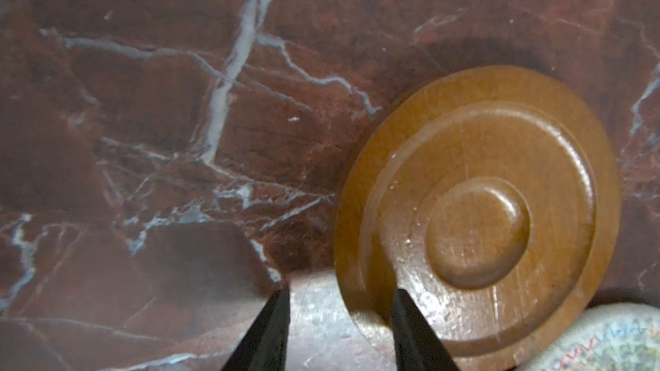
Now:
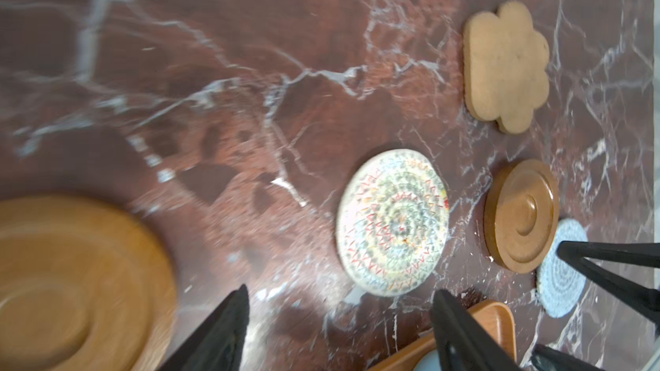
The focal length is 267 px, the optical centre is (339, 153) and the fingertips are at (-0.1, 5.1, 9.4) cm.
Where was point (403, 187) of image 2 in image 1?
[628, 368]
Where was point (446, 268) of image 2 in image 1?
out of view
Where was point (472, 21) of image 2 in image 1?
out of view
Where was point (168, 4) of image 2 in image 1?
[328, 50]
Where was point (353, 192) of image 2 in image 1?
[546, 366]
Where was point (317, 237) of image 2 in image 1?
out of view
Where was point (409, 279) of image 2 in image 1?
out of view
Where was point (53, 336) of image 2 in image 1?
out of view
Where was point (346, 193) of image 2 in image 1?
[536, 366]
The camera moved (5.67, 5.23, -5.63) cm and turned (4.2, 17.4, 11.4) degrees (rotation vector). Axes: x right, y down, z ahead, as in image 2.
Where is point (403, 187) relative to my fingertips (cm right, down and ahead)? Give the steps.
Match in image 1: (628, 368)
Lens distortion: small
Without the rotation = (628, 368) rotated by (-4.2, -17.4, -11.4) degrees = (529, 301)
Shift in x = 529 − 403 = 126 px
Pixels from centre = 529 − 339 = 190 px
Depth = (focal length × move right − pixels from centre × move ahead) / shift = (267 × 5.67 − 190 × (-5.63)) / 126 = (1513.89 − (-1069.7)) / 126 = 2583.59 / 126 = 20.5 cm
Right of the camera ≈ 4.9 cm
Down from the camera ≈ 2.4 cm
From the fingertips = (right, down, depth) − fingertips = (4.9, 2.4, 20.5) − (-0.1, 5.1, 9.4) = (5.0, -2.7, 11.1) cm
Between the fingers? no
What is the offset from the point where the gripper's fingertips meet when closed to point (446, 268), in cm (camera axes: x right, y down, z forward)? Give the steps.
Match in image 1: out of view, so can't triangulate
Estimated depth ≈ 24.0 cm
Right of the camera ≈ 9.6 cm
Down from the camera ≈ 9.7 cm
From the fingertips = (right, down, depth) − fingertips = (9.6, 9.7, 24.0) − (-0.1, 5.1, 9.4) = (9.7, 4.6, 14.6) cm
Between the fingers? no
